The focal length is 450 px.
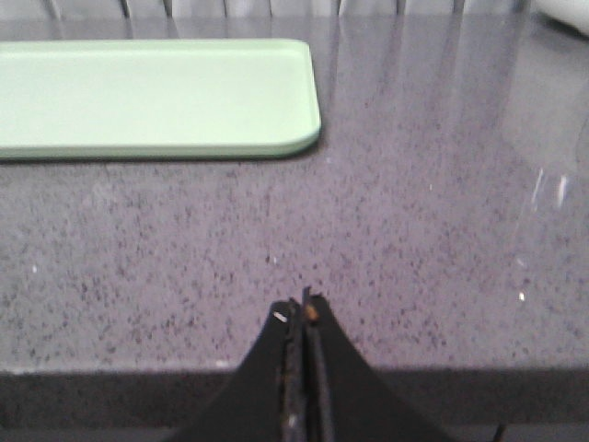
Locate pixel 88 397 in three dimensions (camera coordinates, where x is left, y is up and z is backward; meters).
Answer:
(0.078, -0.072, -0.176)

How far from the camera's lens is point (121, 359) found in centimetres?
17.6

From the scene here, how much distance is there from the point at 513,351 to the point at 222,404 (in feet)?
0.479

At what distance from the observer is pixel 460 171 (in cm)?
29.3

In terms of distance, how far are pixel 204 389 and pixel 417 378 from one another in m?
0.081

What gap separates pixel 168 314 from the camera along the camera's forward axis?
0.638 ft

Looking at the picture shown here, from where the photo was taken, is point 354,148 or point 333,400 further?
point 354,148

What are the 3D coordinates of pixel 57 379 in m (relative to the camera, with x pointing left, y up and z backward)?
(0.088, -0.064, -0.172)

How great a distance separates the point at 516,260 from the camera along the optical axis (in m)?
0.221

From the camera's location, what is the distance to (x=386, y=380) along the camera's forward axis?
0.173 m

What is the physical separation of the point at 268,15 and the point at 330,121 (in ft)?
1.377

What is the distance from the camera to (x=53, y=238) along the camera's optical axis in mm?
240

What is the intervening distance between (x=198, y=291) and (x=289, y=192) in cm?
9.3

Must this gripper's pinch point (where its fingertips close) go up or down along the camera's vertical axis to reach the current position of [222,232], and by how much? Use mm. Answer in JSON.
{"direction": "up", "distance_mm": 20}

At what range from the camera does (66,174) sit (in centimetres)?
29.5

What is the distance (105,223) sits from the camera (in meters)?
0.250

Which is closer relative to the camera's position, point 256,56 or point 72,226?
point 72,226

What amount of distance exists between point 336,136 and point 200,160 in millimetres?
103

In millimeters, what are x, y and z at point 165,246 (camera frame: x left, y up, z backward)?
(65, -18, -233)

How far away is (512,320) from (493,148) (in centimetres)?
16.6

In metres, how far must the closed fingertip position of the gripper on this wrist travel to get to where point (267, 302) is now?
0.085

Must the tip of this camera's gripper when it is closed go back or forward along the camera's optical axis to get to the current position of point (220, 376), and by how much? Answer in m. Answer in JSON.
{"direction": "forward", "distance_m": 0.056}

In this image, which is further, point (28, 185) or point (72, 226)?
point (28, 185)

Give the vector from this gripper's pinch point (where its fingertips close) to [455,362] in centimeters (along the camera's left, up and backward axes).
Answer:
(-5.9, -2.6, -5.6)

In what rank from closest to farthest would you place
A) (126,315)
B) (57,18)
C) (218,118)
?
1. (126,315)
2. (218,118)
3. (57,18)

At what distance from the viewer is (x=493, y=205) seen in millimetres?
260

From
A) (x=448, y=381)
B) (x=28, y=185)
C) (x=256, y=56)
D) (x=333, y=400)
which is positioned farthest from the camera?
(x=256, y=56)
